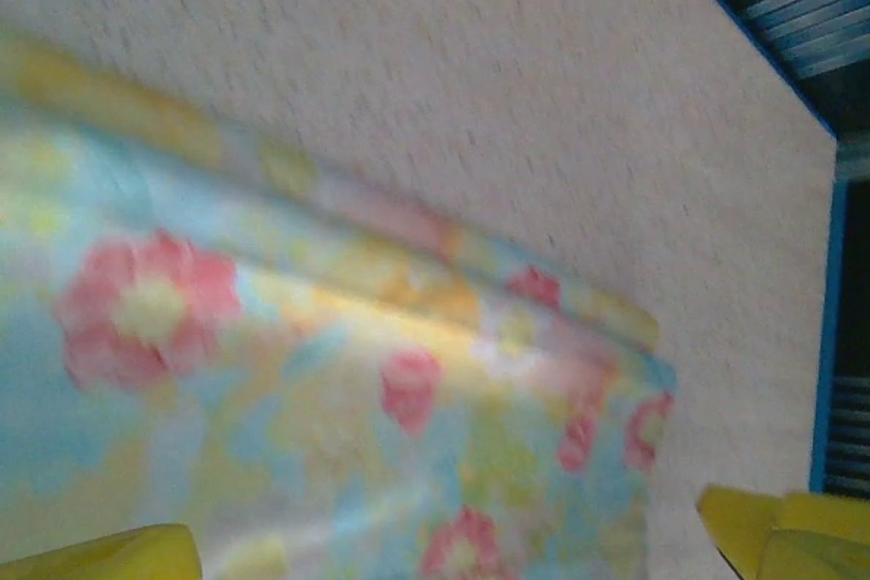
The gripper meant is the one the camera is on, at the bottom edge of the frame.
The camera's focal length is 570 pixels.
What lateral offset separates the pastel patchwork cloth skirt from the gripper's fingertips? I need it in millimetres.
left 33
Robot self-check: advance 240 mm in gripper direction; still short of the pastel patchwork cloth skirt? Reply YES or NO.
NO.
